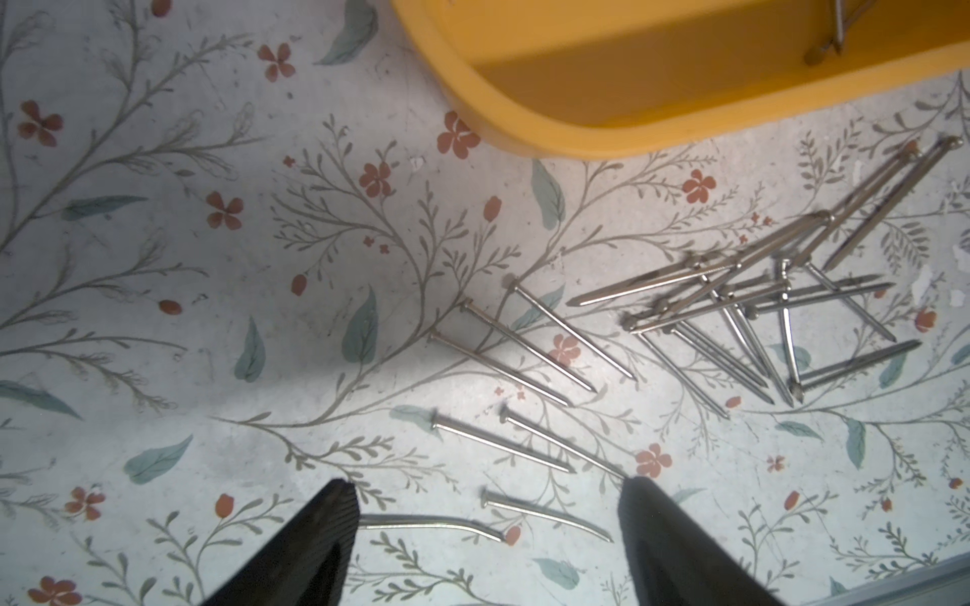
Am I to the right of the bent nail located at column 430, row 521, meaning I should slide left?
yep
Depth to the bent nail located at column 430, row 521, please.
161 mm, roughly.
